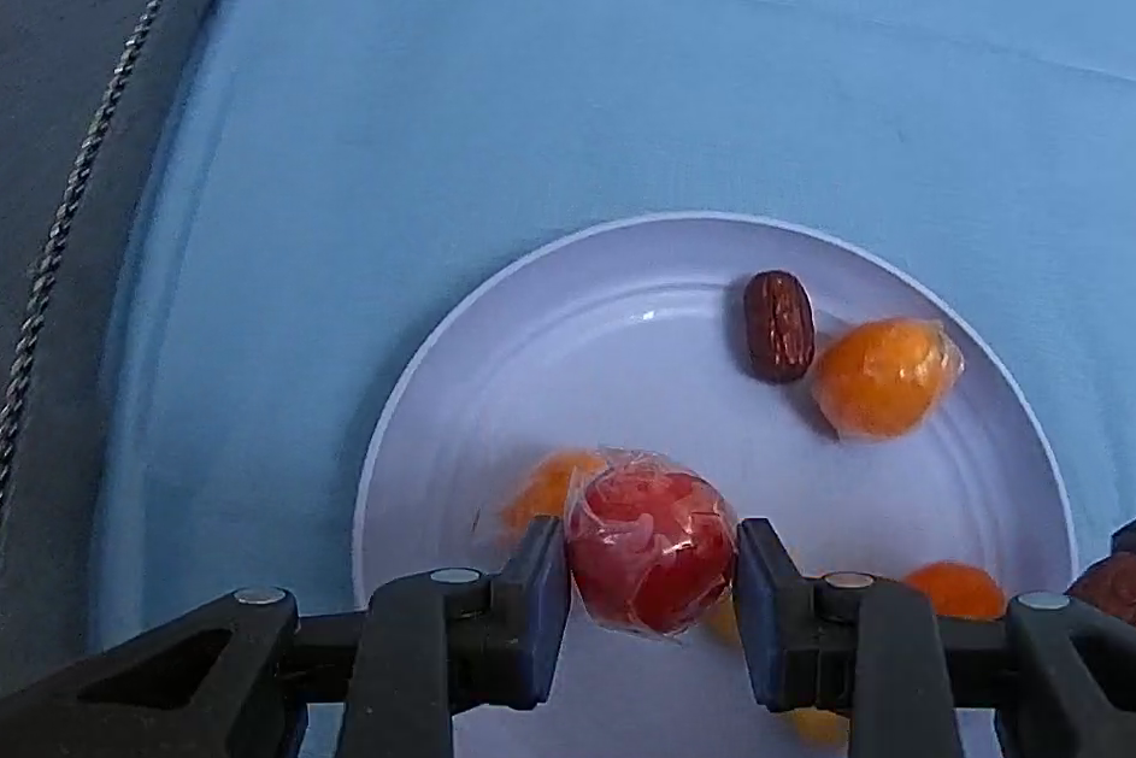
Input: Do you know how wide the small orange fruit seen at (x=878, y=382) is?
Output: 41 millimetres
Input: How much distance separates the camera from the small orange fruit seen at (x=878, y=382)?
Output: 239 millimetres
